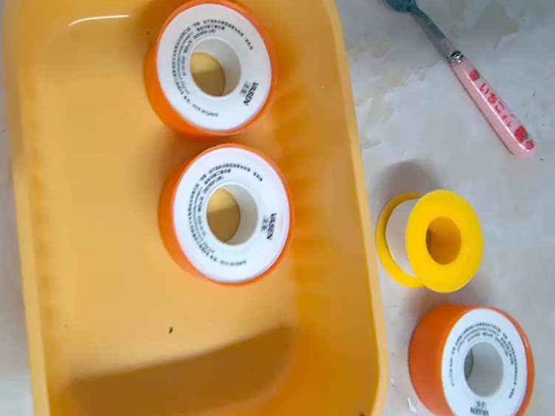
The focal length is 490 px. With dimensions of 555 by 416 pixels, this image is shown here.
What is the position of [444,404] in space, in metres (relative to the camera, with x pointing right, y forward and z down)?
(0.091, 0.331, 0.107)

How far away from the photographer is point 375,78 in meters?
0.34

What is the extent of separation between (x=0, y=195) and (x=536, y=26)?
0.39 meters

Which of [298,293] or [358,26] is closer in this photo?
[298,293]

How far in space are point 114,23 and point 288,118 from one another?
0.11 meters

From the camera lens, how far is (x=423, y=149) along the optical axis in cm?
35.7

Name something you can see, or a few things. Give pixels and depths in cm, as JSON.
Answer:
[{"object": "pink handle", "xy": [492, 106], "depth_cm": 37.6}]

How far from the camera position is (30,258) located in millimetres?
175

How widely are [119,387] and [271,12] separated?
0.675 ft

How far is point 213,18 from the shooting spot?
0.27m

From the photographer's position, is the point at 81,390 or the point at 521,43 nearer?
the point at 81,390

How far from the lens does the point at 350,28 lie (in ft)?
1.10

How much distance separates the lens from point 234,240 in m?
0.28

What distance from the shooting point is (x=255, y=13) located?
0.28 meters

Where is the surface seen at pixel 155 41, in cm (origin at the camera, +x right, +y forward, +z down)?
(-6.4, 24.9, -8.2)

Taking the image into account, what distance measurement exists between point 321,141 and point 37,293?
161mm

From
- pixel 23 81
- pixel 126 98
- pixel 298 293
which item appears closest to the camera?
pixel 23 81

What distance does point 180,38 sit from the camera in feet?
0.84
